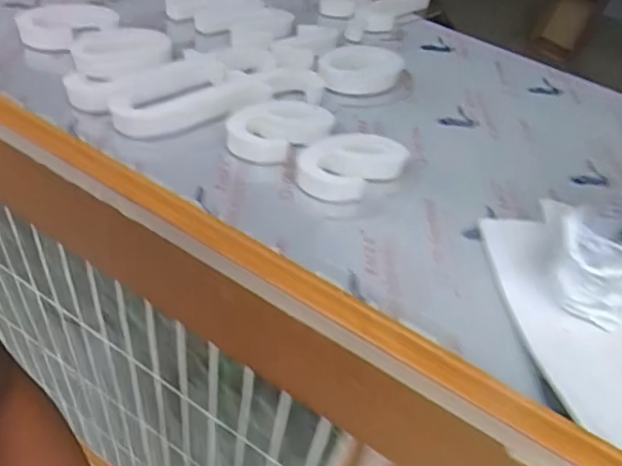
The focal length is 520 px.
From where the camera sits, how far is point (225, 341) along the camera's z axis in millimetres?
520

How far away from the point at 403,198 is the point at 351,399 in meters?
0.272

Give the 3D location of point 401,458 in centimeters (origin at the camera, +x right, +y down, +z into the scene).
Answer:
(7.9, 19.7, 45.7)

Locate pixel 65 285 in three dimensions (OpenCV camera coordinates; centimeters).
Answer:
(-32.7, 7.0, 69.3)

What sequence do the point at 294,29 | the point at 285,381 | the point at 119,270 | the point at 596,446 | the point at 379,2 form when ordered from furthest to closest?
the point at 379,2 → the point at 294,29 → the point at 119,270 → the point at 285,381 → the point at 596,446

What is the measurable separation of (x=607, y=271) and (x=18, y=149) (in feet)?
1.871

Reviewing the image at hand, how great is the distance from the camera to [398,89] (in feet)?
2.576

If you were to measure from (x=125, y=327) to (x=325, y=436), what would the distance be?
0.297 meters

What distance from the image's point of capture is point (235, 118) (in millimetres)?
640

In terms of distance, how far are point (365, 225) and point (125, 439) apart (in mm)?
647

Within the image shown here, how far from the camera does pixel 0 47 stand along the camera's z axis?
74.1 cm

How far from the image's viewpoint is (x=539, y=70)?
0.892 metres

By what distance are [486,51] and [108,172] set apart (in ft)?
2.345

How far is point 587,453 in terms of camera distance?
1.140 feet

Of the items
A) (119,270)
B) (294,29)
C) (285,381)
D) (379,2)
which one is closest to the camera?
(285,381)

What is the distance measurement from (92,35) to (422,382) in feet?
2.216

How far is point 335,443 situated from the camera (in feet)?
1.772

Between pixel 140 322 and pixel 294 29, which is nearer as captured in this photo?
pixel 140 322

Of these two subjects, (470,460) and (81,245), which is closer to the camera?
(470,460)

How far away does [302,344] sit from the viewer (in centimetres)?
43.8

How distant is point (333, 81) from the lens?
74.3 centimetres

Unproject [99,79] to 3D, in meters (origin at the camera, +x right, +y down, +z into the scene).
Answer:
(-0.285, -0.208, 0.704)

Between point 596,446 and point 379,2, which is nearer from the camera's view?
point 596,446
